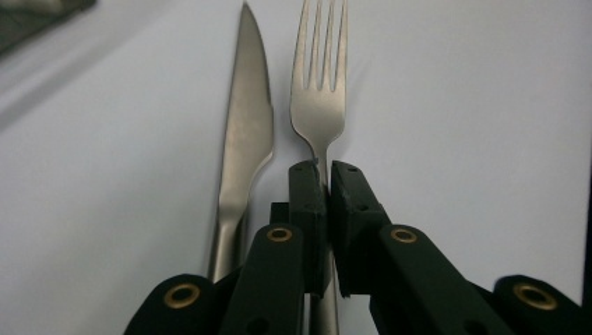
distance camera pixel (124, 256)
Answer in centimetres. 10.7 centimetres
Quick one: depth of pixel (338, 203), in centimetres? 8.6 centimetres
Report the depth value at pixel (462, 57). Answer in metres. 0.175 metres
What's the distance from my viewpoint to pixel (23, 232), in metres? 0.107 metres
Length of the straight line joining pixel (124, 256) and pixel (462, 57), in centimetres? 19.6 centimetres
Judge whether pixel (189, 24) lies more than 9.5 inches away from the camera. no
